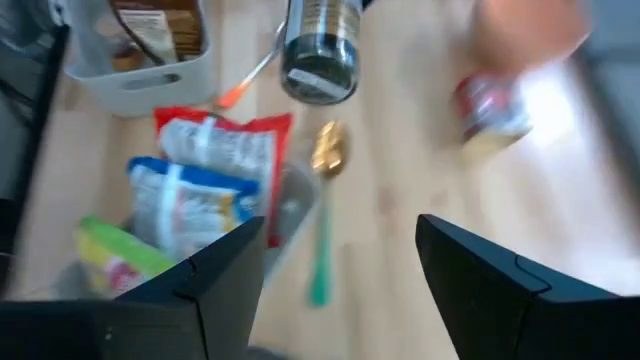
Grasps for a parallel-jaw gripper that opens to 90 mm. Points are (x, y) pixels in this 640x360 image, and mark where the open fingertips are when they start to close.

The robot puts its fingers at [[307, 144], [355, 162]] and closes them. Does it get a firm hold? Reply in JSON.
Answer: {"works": true}

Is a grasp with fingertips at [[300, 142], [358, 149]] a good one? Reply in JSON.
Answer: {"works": true}

